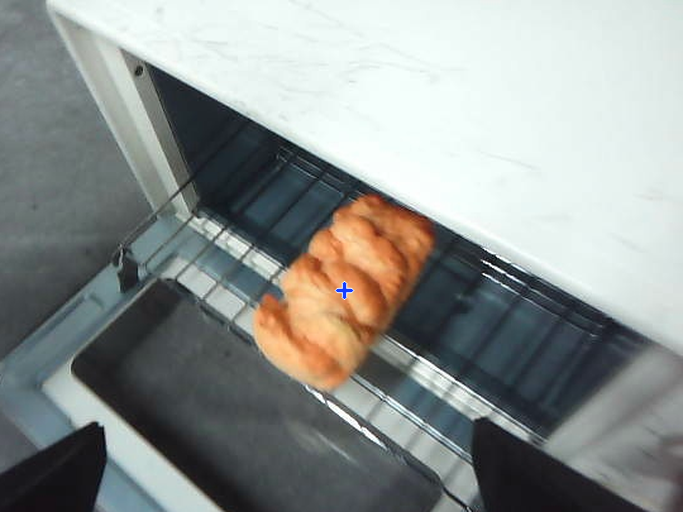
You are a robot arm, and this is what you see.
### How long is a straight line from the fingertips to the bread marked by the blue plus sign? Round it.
0.15 m

